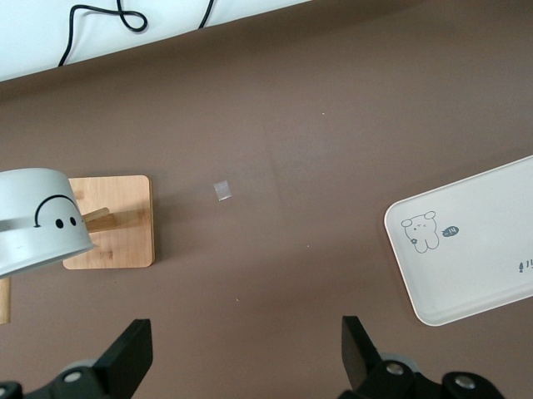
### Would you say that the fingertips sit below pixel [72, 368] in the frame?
No.

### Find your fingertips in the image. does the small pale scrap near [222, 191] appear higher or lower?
Higher.

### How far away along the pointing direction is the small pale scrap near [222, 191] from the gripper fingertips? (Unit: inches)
15.9 inches.

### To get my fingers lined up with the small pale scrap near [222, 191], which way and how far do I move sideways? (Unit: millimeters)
Left: 71 millimeters.

